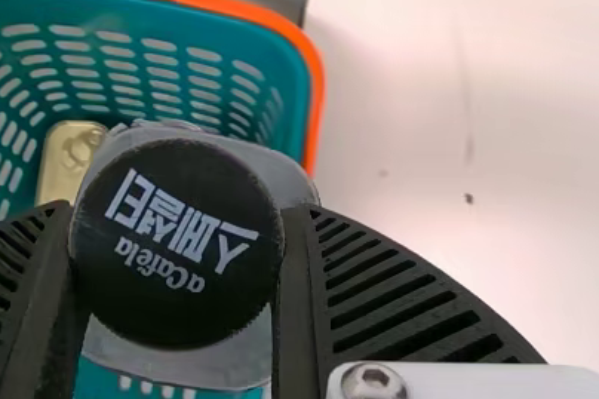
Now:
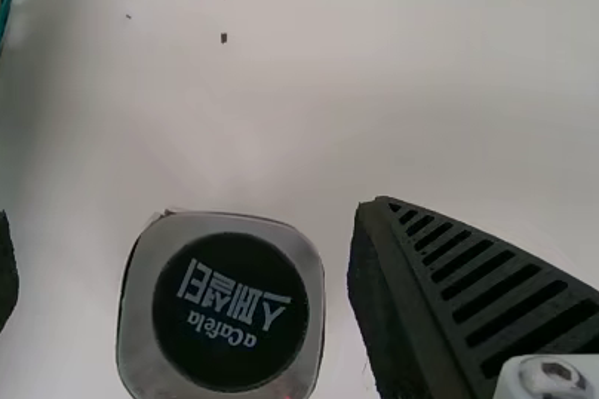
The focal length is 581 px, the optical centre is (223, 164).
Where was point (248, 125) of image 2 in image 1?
[493, 285]
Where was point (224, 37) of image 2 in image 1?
[469, 198]
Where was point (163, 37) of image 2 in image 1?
[415, 195]
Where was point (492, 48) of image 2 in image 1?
out of view
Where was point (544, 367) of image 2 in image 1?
on the gripper
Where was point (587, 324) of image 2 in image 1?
on the gripper
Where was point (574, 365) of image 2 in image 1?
on the gripper
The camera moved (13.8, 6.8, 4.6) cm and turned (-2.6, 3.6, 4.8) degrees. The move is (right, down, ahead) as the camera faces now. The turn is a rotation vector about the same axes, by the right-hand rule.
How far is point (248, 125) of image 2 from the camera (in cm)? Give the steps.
In image 1: (493, 285)
Lens distortion: small
Without the rotation = (493, 285) rotated by (2.6, -3.6, -4.8) degrees = (456, 234)
Shift in x = 456 - 248 = 208 px
Pixels from centre = 456 - 223 = 233 px
Depth = (focal length * move right - pixels from centre * move ahead) / shift = (581 * 13.8 - 233 * 4.6) / 208 = (8017.8 - 1071.8) / 208 = 6946 / 208 = 33.4 cm
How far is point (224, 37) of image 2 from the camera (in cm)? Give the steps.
In image 1: (469, 198)
Lens distortion: small
Without the rotation = (469, 198) rotated by (2.6, -3.6, -4.8) degrees = (428, 152)
Shift in x = 428 - 224 = 204 px
Pixels from centre = 428 - 223 = 205 px
Depth = (focal length * move right - pixels from centre * move ahead) / shift = (581 * 13.8 - 205 * 4.6) / 204 = (8017.8 - 943) / 204 = 7074.8 / 204 = 34.7 cm
